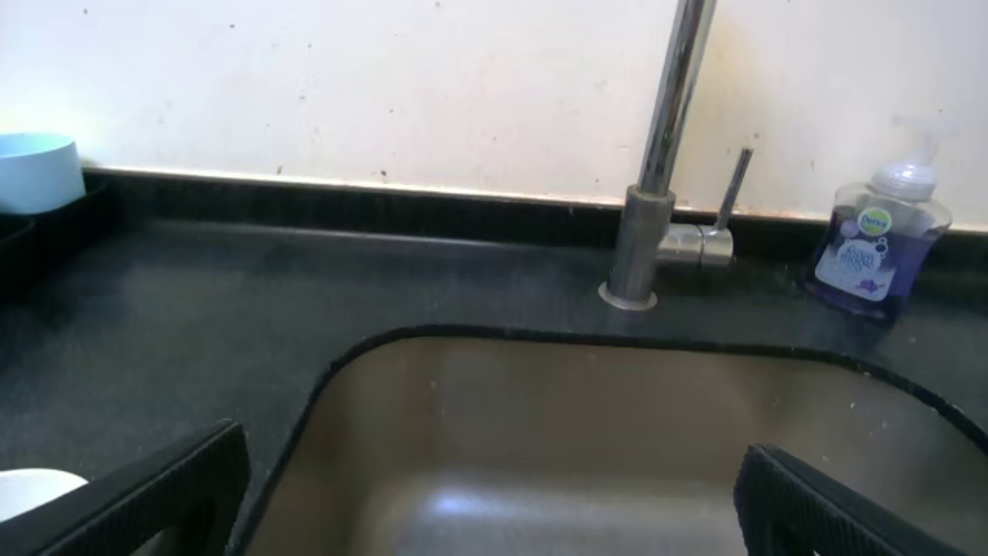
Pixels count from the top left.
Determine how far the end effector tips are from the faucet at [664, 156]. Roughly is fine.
323 millimeters
